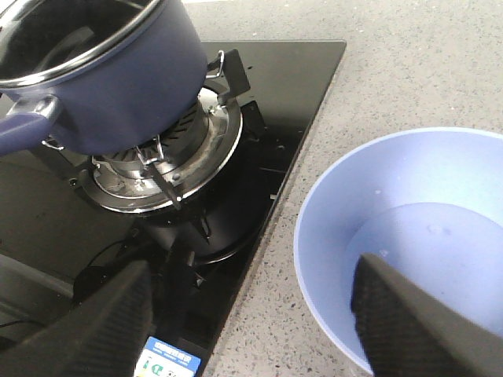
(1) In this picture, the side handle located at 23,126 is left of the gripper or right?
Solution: Left.
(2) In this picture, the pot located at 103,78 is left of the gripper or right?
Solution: Left.
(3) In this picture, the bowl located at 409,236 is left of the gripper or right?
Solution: Right.
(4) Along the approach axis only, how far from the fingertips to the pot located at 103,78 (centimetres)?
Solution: 17.1 centimetres.
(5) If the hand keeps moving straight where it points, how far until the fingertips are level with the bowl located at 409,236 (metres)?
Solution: 0.131 metres.
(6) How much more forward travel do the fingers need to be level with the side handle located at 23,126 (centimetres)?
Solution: 15.0 centimetres.
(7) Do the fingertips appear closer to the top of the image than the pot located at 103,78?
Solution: No.
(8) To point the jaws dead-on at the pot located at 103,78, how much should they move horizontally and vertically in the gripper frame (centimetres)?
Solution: Left: 10.0 centimetres; up: 4.3 centimetres.
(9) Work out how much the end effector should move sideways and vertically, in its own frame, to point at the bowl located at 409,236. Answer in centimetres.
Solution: Right: 10.5 centimetres; down: 5.6 centimetres.
